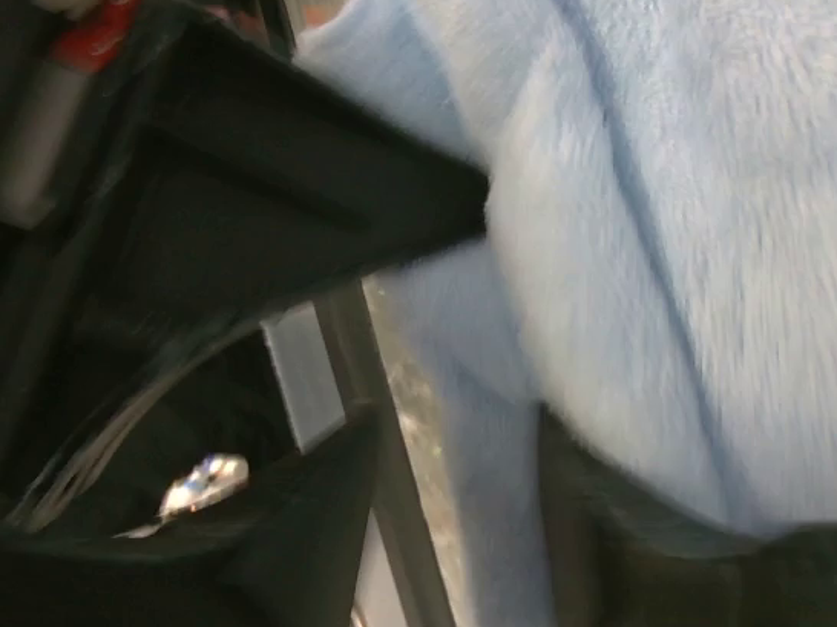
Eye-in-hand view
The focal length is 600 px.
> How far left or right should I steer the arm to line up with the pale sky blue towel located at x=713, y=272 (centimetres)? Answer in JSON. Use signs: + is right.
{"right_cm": 4.6}
